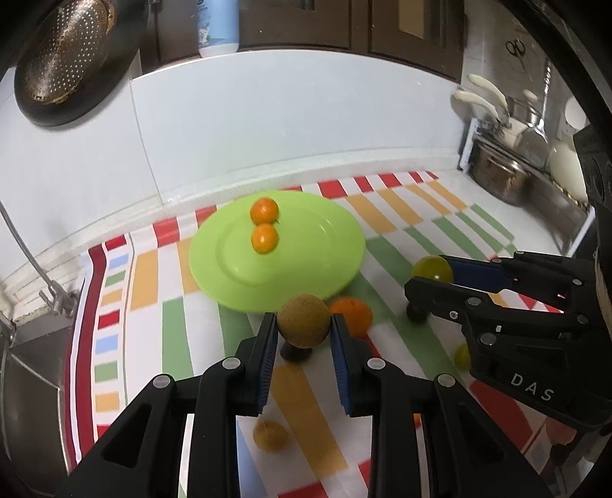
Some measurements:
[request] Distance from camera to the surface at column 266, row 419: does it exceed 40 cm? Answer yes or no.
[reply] no
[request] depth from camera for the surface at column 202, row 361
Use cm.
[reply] about 19.3 cm
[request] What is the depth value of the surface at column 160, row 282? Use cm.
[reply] about 26.1 cm
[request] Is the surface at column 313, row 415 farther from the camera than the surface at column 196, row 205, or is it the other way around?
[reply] the surface at column 196, row 205
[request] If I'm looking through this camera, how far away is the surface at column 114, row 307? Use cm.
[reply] about 23.0 cm
